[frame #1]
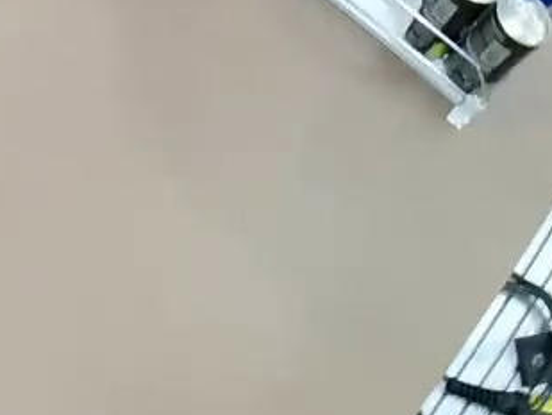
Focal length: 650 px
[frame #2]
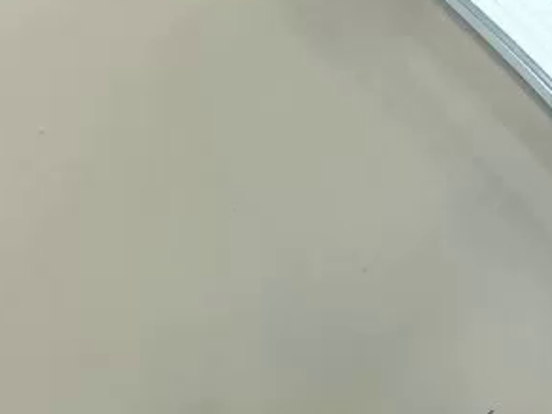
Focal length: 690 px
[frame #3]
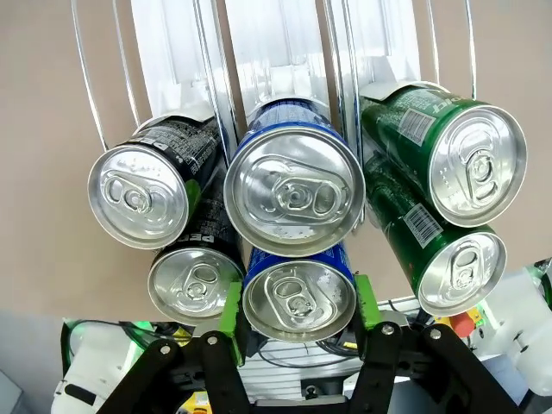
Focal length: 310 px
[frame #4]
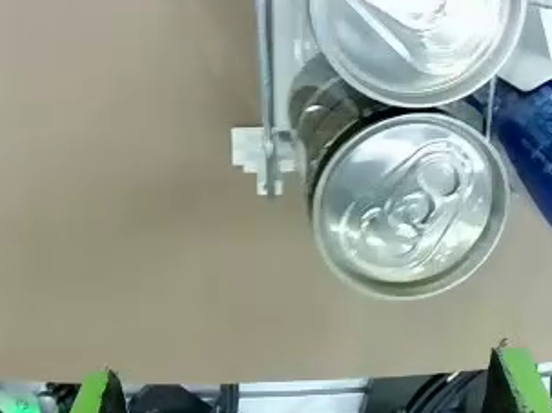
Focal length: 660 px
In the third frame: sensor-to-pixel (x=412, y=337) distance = 100 mm
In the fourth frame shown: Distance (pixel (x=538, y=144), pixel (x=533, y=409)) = 104 mm
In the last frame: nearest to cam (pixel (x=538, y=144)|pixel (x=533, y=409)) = pixel (x=533, y=409)
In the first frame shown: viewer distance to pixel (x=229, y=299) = 536 mm
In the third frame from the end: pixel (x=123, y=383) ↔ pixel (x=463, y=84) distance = 172 mm
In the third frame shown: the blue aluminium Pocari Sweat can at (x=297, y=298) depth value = 129 mm
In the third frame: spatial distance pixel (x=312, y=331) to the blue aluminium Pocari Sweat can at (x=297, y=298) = 20 mm
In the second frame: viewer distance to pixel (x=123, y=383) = 250 mm
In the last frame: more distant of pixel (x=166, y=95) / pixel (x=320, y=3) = pixel (x=166, y=95)
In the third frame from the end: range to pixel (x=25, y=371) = 256 mm
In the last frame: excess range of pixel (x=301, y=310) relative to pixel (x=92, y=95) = 45 mm
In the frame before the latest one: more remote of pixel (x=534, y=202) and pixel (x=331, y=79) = pixel (x=534, y=202)
